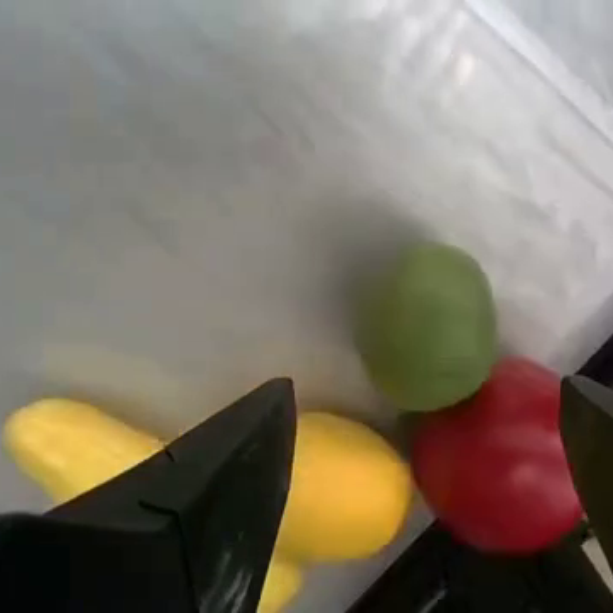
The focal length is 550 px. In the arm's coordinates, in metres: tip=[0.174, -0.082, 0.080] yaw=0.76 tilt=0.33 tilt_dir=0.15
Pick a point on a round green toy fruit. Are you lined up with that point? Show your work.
Round green toy fruit: at (431, 324)
Going straight down, the gripper lands at: (337, 231)
Gap right in the picture: about 0.021 m
Gap up in the picture: about -0.017 m
Picture right, in the arm's axes = (cos(yaw), sin(yaw)) = (cos(0.76), sin(0.76)) = (0.725, 0.689)
Picture up, in the arm's axes = (-sin(yaw), cos(yaw)) = (-0.689, 0.725)
Move = gap right * picture right + gap up * picture up = 0.021 * (0.725, 0.689) + (-0.017) * (-0.689, 0.725) = (0.027, 0.002) m
Target = tip + move = (0.174, -0.082) + (0.027, 0.002) = (0.201, -0.080) m
Distance to move = sqrt(0.027^2 + 0.002^2) = 0.027 m
Lined up (within 0.02 m)? 0.027 >= 0.02, so no
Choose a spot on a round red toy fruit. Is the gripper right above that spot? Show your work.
Round red toy fruit: at (499, 455)
Going straight down, the gripper lands at: (337, 231)
Gap right in the picture: about 0.040 m
Gap up in the picture: about -0.059 m
Picture right, in the arm's axes = (cos(yaw), sin(yaw)) = (cos(0.76), sin(0.76)) = (0.725, 0.689)
Picture up, in the arm's axes = (-sin(yaw), cos(yaw)) = (-0.689, 0.725)
Move = gap right * picture right + gap up * picture up = 0.040 * (0.725, 0.689) + (-0.059) * (-0.689, 0.725) = (0.070, -0.015) m
Target = tip + move = (0.174, -0.082) + (0.070, -0.015) = (0.244, -0.097) m
Distance to move = sqrt(0.070^2 + (-0.015)^2) = 0.072 m
Lined up (within 0.02 m)? 0.072 >= 0.02, so no
